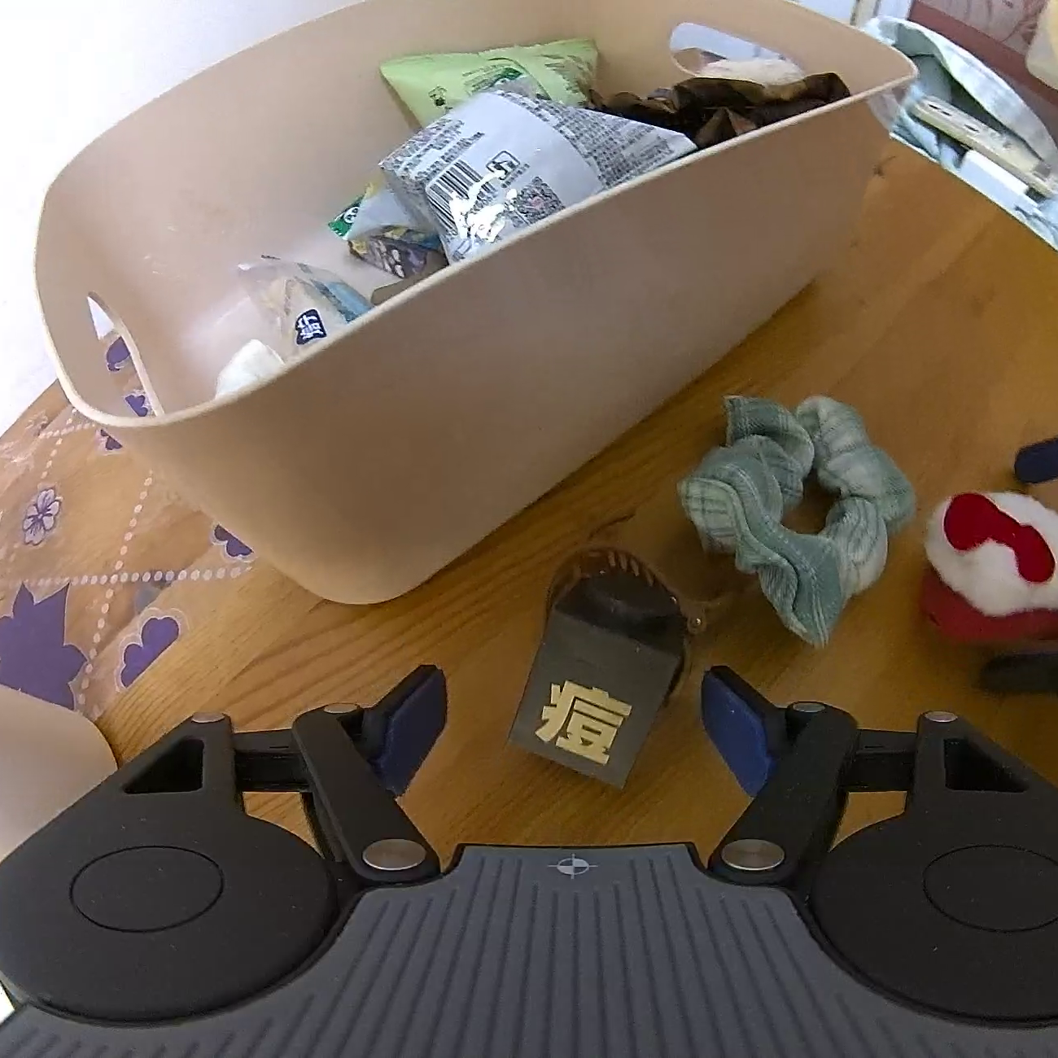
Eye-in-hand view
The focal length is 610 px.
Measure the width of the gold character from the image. 0.7 in
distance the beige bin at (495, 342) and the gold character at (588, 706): 3.4 in
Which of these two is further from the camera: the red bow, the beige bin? the red bow
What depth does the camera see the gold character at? 5.6 in
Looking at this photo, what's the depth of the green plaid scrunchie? 8.0 in
